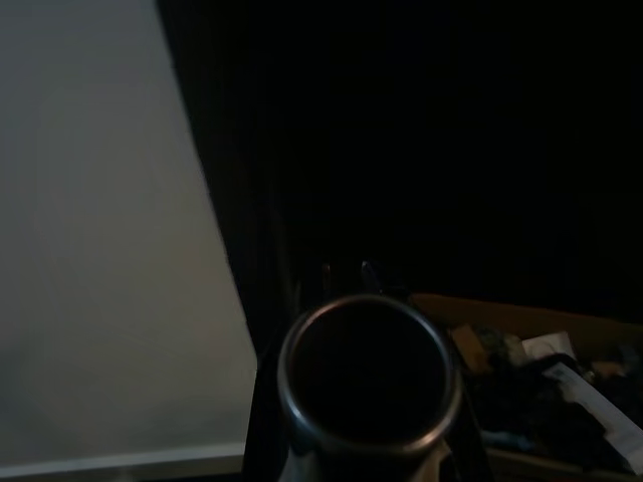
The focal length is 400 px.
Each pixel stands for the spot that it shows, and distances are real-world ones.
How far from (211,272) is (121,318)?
0.470 ft

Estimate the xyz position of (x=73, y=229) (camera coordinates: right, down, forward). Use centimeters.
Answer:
(-24.2, -1.3, 38.4)

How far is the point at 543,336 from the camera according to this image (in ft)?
2.26

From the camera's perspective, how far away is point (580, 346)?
701 mm

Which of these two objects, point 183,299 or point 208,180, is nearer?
point 208,180

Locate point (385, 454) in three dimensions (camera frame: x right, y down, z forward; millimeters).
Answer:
(9, 32, 61)

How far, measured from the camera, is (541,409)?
54.8cm

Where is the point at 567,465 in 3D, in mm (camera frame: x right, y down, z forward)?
(318, 292, 520)

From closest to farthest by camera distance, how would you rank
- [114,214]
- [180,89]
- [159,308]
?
1. [180,89]
2. [114,214]
3. [159,308]

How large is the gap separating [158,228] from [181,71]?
15.9 centimetres

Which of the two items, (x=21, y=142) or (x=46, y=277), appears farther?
(x=46, y=277)

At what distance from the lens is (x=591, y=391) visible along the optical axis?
56.5 centimetres

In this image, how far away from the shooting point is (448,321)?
72.2 cm

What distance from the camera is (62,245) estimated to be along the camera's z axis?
39.7 cm

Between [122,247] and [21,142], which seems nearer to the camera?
[21,142]

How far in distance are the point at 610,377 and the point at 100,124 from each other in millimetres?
726

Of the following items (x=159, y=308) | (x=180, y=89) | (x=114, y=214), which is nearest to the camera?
(x=180, y=89)

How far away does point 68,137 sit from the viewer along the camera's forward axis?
1.048 feet

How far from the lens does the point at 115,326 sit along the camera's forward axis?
481mm

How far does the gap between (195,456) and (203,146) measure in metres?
0.59

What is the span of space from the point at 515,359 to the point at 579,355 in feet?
0.54

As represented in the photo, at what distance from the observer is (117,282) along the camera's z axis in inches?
17.08

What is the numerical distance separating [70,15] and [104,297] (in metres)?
0.29
